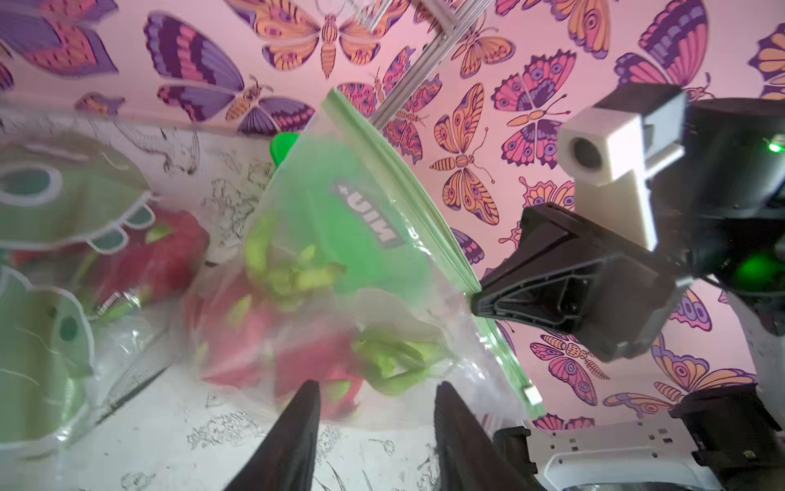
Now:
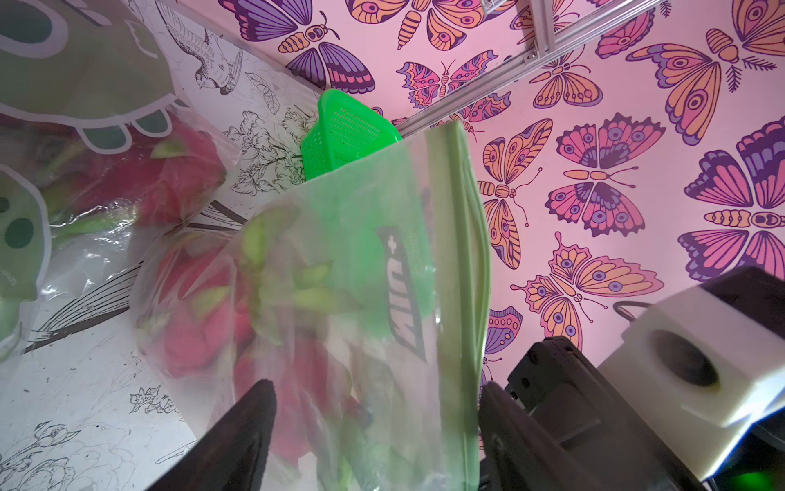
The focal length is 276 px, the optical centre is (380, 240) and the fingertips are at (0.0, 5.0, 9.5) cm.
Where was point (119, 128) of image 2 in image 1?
[116, 230]
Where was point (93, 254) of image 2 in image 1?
[125, 332]
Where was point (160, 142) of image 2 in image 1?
[150, 229]
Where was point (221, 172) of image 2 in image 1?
[206, 236]
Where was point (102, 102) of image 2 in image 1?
[99, 215]
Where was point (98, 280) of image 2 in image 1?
[134, 350]
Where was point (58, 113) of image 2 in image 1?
[70, 234]
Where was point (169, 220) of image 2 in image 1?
[176, 287]
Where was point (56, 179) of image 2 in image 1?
[82, 284]
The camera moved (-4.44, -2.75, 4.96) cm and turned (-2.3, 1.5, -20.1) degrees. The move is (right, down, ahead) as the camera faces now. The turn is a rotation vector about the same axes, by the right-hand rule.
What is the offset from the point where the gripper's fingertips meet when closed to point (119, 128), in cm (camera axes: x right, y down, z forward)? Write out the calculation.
Same point in image 1: (116, 230)
Lens distortion: small
With the camera's turn undone = (116, 230) rotated by (2.3, -1.5, 20.1) degrees = (122, 124)
Shift in y = 124 − 128 = -4 px, too small to triangulate
Depth ≈ 19.5 cm
Right of the camera ≈ -18.4 cm
Down from the camera ≈ -7.4 cm
From the fingertips = (right, down, depth) − fingertips = (-18.4, -7.4, 19.5) − (0.0, 5.0, 9.5) = (-18.4, -12.4, 10.0) cm
Would the fingertips close on that exact spot? no
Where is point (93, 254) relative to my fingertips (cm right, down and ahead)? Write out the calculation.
Same point in image 1: (125, 332)
Lens distortion: small, but non-square pixels can throw off triangulation
Depth ≈ 20.1 cm
Right of the camera = (x − centre x) × depth / focal length = (93 − 380) × 20.1 / 276 = -20.9 cm
Down from the camera = (y − centre y) × depth / focal length = (254 − 240) × 20.1 / 276 = 1.0 cm
From the fingertips = (right, down, depth) − fingertips = (-20.9, 1.0, 20.1) − (0.0, 5.0, 9.5) = (-20.9, -4.0, 10.6) cm
Would the fingertips close on that exact spot? no
